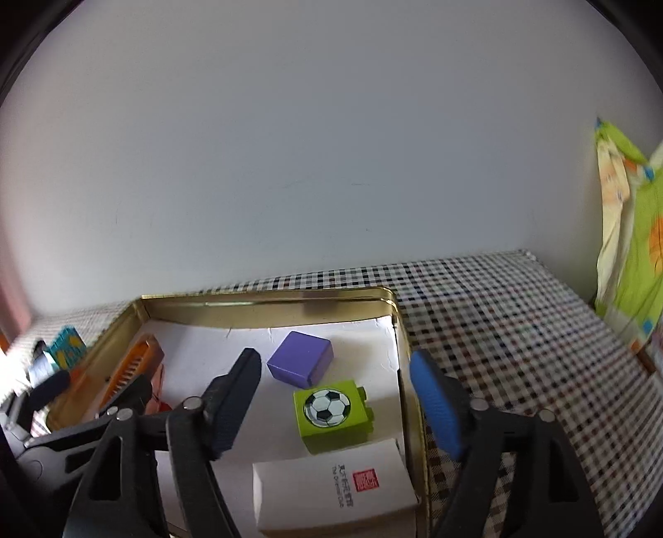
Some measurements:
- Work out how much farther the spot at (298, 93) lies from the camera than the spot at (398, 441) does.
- Roughly 0.086 meters
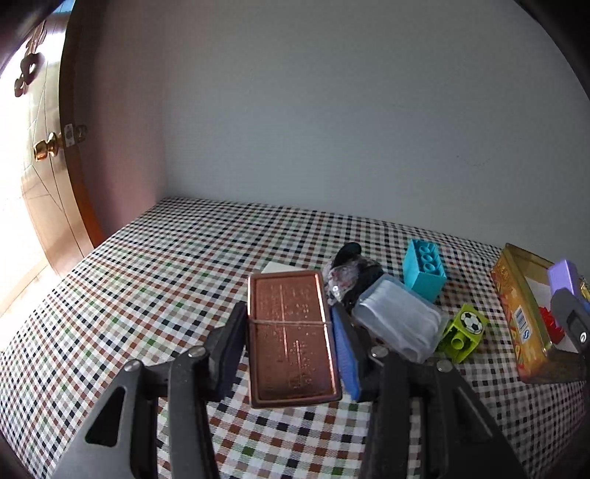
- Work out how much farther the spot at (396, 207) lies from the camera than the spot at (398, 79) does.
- Roughly 0.116 meters
